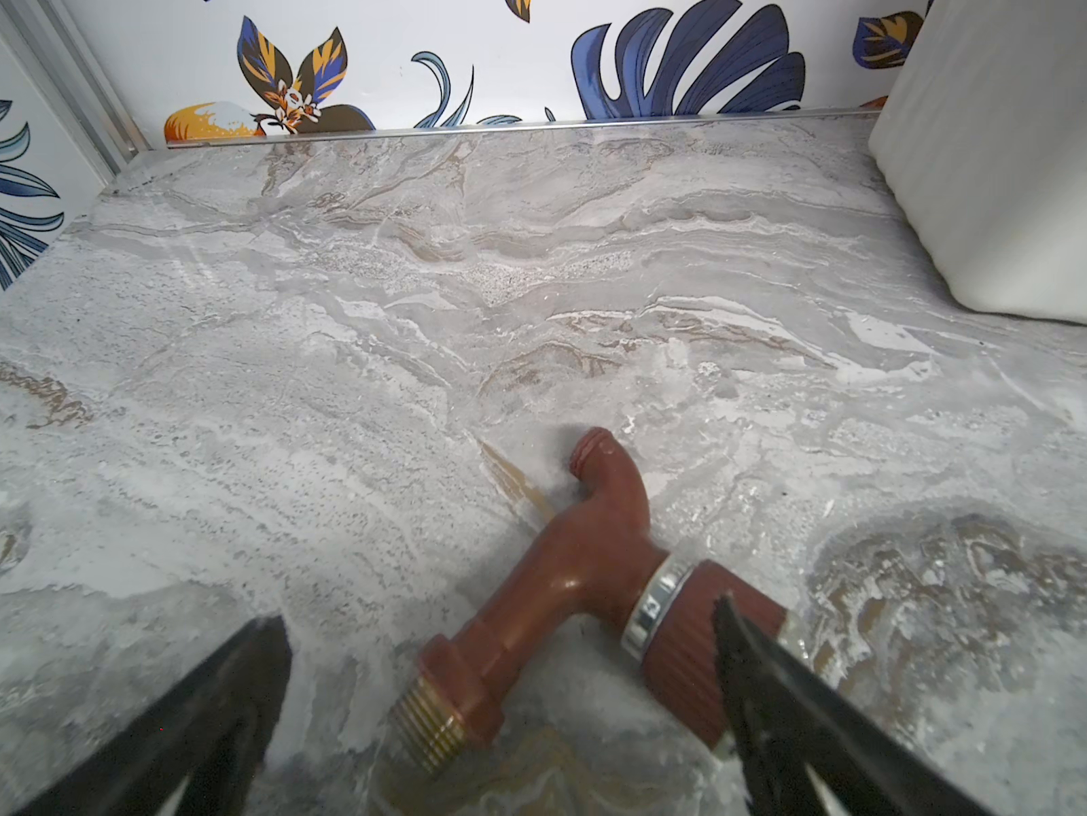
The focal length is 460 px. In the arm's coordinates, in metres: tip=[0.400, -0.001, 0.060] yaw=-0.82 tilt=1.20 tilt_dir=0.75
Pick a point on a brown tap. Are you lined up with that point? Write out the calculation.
Brown tap: pixel (594, 568)
Spot straight below the gripper: (504, 683)
Offset right in the picture ≈ 0.027 m
Offset up in the picture ≈ 0.026 m
Picture right, in the arm's axes = (cos(yaw), sin(yaw)) = (cos(-0.82), sin(-0.82)) = (0.682, -0.731)
Picture up, in the arm's axes = (-sin(yaw), cos(yaw)) = (0.731, 0.682)
Move = offset right × picture right + offset up × picture up = 0.027 × (0.682, -0.731) + 0.026 × (0.731, 0.682) = (0.037, -0.002) m
New position = tip + move = (0.400, -0.001) + (0.037, -0.002) = (0.437, -0.003) m
Length of the move = √(0.037² + (-0.002)²) = 0.037 m
Lined up (within 0.02 m)? 0.037 ≥ 0.02, so no
